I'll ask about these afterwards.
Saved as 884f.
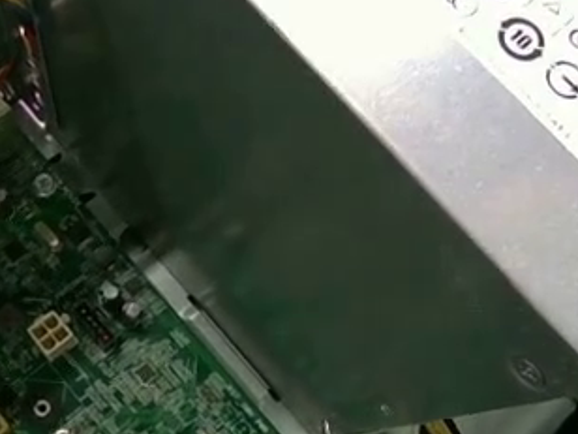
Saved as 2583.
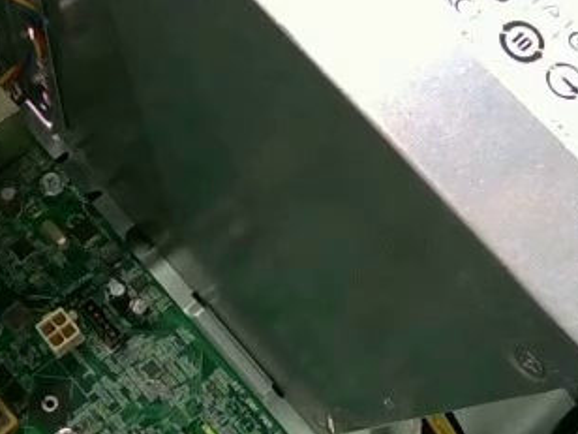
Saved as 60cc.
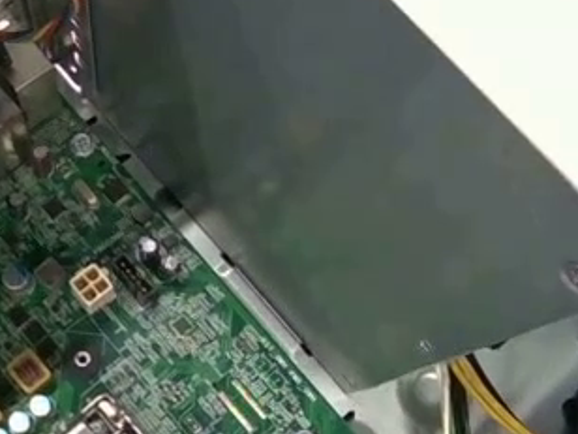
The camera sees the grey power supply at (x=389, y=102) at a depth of 13 centimeters.
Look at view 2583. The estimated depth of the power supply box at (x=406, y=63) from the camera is 11 centimeters.
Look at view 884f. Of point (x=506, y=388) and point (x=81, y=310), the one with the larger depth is point (x=81, y=310).
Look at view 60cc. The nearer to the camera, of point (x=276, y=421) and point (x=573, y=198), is point (x=573, y=198).
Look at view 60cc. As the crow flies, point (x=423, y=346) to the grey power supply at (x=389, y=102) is 7 centimeters.
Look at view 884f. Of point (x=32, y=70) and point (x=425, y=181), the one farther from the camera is point (x=32, y=70).
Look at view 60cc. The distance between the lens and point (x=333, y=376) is 24 centimeters.
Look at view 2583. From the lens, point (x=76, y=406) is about 22 centimeters away.
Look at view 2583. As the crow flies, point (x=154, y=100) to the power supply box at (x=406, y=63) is 7 centimeters.
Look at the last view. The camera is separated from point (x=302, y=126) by 15 centimeters.
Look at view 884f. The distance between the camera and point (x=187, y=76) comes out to 13 centimeters.
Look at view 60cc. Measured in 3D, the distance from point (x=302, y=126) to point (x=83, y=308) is 11 centimeters.
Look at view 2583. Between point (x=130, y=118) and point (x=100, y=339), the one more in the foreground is point (x=130, y=118).
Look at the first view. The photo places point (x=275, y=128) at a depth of 12 centimeters.
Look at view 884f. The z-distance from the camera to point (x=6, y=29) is 20 centimeters.
